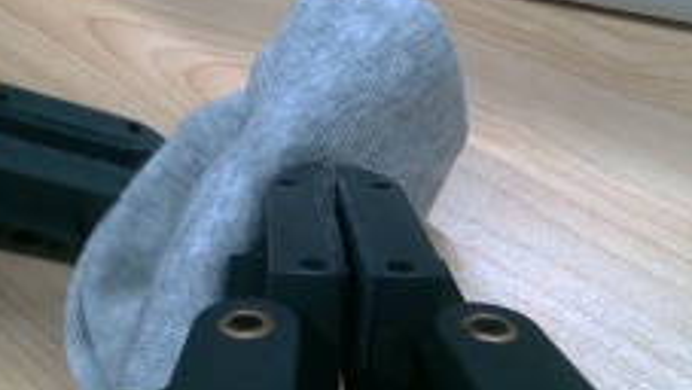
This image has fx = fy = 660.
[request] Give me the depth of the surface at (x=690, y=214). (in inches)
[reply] 5.6 inches
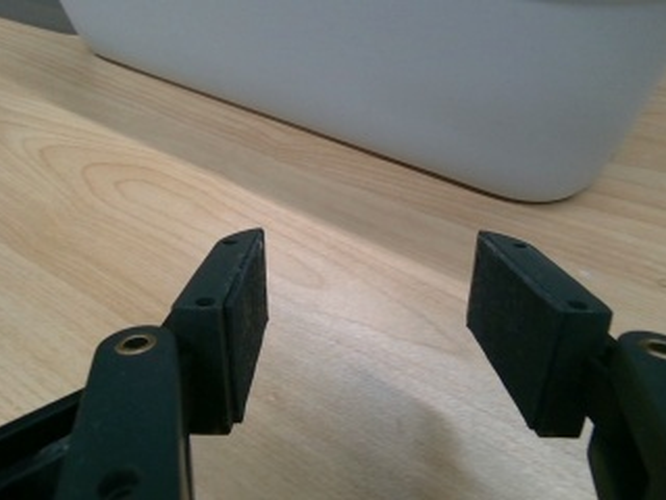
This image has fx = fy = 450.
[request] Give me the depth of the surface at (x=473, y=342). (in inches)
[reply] 5.2 inches
